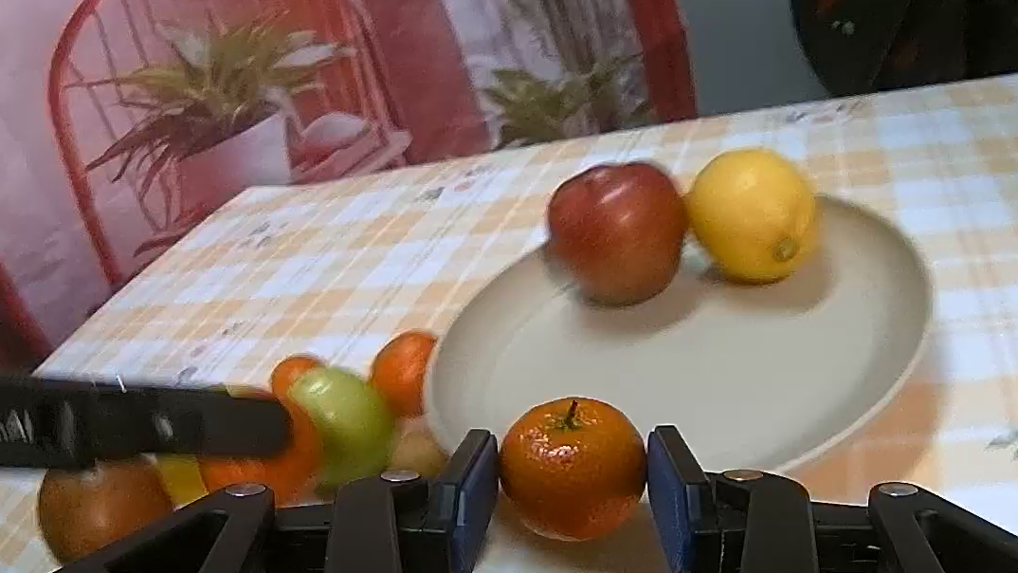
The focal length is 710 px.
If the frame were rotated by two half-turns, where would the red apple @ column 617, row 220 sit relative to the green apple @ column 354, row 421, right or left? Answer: right
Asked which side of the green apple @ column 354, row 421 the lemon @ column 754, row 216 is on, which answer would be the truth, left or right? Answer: right
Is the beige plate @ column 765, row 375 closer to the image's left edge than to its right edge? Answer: no
